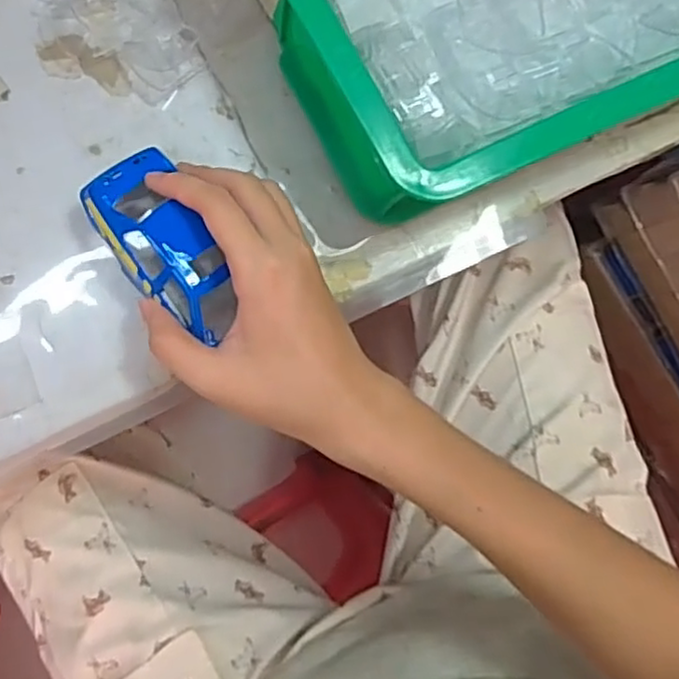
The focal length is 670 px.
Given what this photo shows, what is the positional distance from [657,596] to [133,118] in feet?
1.084

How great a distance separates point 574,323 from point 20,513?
0.457 m

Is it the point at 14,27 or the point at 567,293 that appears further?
the point at 567,293

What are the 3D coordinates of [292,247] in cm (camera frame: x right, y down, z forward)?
(-2.2, -4.1, 29.0)

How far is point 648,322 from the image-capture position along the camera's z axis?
66.7cm

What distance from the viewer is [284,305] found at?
0.932 ft

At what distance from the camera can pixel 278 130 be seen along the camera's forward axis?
0.351 m

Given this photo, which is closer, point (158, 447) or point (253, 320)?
point (253, 320)

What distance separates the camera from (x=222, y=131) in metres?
0.346

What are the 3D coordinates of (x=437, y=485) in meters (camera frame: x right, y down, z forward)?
(0.037, 0.057, 0.321)

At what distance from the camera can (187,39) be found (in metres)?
0.339

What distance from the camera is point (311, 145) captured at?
0.352 metres

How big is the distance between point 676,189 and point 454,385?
22.6cm

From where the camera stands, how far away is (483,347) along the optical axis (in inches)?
23.48

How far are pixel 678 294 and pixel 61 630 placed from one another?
1.772 ft

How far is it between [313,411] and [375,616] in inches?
11.37

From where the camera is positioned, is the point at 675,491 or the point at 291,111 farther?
the point at 675,491

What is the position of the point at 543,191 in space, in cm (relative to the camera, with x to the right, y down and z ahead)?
(10.6, -8.4, 38.3)

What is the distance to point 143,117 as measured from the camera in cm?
33.6

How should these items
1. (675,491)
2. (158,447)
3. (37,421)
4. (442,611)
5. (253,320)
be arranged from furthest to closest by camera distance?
(675,491)
(158,447)
(442,611)
(37,421)
(253,320)

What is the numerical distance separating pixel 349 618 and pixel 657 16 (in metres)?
0.441

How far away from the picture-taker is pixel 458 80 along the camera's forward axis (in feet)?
1.157

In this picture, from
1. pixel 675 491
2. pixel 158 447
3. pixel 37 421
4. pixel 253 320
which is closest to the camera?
pixel 253 320
